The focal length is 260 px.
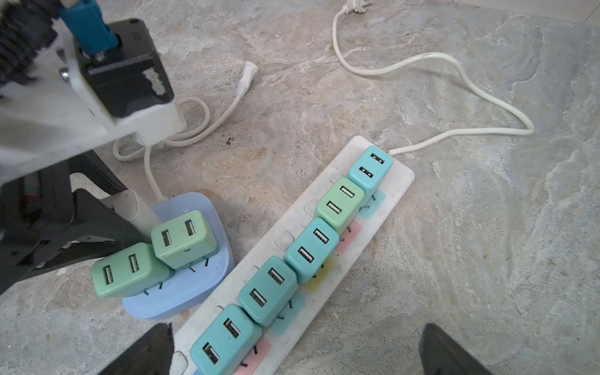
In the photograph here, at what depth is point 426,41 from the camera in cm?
42.5

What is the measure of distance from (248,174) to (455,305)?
250mm

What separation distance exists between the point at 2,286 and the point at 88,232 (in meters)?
0.048

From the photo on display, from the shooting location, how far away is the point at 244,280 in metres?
0.226

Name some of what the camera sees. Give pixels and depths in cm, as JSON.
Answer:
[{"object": "long white power strip", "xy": [398, 183], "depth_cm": 27.4}]

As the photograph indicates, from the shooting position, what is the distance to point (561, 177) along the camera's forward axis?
0.314 m

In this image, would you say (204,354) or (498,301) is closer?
(204,354)

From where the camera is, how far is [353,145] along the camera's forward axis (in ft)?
0.956

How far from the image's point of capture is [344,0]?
0.476m

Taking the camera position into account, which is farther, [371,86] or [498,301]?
[371,86]

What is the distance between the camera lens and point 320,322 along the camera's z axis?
24.0cm

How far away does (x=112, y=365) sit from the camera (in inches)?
2.78

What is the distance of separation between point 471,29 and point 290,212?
0.438 meters

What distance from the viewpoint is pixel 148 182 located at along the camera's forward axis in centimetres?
30.4

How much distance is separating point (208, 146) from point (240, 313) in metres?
0.216

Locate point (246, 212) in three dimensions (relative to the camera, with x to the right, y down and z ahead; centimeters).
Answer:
(-6.1, 2.6, 28.8)

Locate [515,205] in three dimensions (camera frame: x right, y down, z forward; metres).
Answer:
(0.241, 0.019, 0.297)

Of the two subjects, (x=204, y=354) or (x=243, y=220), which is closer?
(x=204, y=354)
